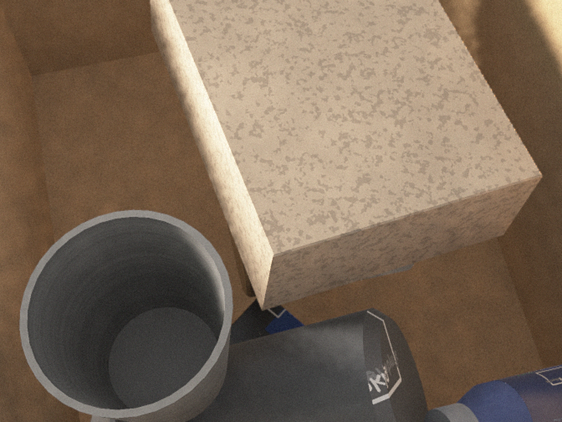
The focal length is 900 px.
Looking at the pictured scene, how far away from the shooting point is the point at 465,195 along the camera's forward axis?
0.400 m

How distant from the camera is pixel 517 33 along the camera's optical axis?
0.505 metres

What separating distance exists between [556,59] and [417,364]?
0.212 m

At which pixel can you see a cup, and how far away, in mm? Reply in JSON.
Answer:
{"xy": [130, 318], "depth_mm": 423}

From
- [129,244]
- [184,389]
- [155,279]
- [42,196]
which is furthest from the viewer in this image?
[42,196]

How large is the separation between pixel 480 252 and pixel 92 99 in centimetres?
29.3

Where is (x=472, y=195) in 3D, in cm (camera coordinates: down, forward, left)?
(-0.7, 40.0, -8.4)

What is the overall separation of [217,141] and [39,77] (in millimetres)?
286

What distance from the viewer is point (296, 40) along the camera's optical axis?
434mm

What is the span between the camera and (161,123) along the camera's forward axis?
64.0 centimetres

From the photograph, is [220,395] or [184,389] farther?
[220,395]

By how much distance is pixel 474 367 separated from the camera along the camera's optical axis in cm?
57.1

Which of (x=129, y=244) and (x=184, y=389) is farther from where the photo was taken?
(x=129, y=244)

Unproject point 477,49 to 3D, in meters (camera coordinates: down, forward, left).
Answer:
(-0.101, 0.571, -0.123)

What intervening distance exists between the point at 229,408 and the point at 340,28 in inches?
7.42

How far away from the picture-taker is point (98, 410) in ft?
1.079

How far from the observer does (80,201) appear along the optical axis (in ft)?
2.014

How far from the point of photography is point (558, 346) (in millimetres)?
540
